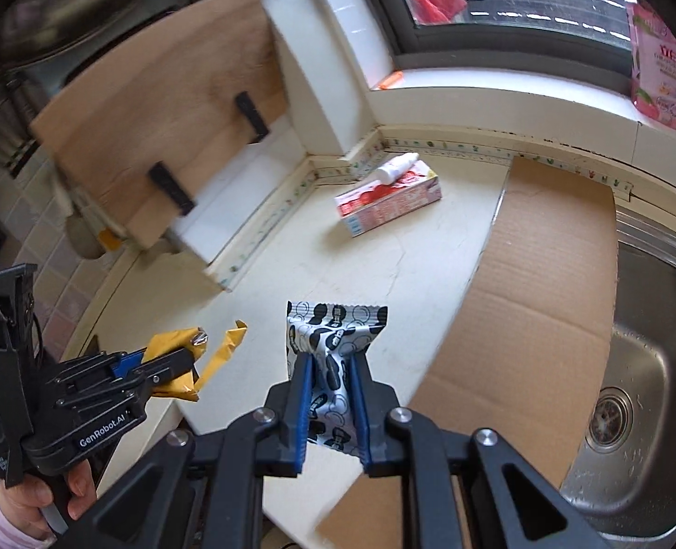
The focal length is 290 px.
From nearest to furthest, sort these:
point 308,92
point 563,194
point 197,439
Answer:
point 197,439 → point 563,194 → point 308,92

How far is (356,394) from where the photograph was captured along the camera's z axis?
89mm

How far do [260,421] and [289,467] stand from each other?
0.056 ft

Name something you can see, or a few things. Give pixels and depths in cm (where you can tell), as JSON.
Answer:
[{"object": "black-and-white patterned wrapper", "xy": [331, 375], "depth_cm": 10.3}, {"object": "steel sink", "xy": [645, 384]}]

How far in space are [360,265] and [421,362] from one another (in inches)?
5.59

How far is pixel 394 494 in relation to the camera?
0.177 m

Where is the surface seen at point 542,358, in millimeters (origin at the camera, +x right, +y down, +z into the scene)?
(178, 71, 192)

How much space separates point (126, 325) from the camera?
20.10 inches

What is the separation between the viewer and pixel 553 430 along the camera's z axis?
154 mm

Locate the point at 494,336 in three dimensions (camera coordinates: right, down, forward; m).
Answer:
(0.141, 0.054, 0.223)

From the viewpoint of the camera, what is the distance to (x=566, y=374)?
17.4 cm

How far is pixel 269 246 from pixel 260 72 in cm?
26.6

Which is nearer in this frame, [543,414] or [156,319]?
[543,414]

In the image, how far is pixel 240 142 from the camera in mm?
352

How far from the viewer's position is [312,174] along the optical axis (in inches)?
19.31

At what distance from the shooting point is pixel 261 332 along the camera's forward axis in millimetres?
342

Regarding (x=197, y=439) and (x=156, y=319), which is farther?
(x=156, y=319)

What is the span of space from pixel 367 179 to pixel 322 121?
0.118 meters
